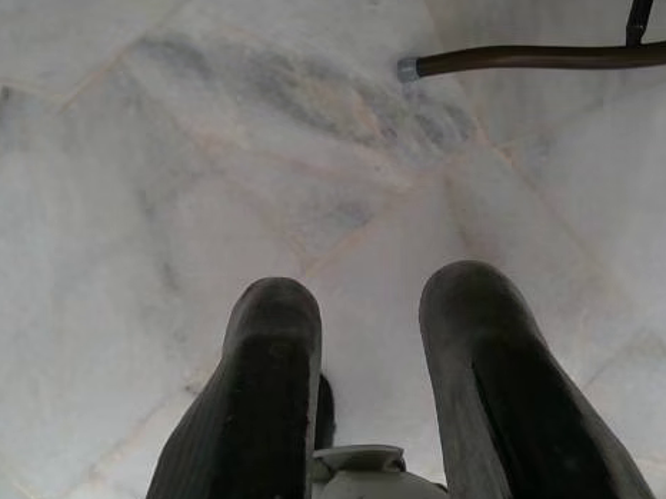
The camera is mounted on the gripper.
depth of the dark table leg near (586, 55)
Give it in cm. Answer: ~56.9 cm
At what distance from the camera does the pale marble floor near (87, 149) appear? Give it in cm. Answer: ~64.1 cm
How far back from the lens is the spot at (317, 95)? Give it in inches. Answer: ~26.4 in
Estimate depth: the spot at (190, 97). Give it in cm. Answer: ~65.7 cm
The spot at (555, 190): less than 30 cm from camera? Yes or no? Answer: no
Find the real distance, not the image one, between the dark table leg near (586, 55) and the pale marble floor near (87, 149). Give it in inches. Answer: ~20.7 in
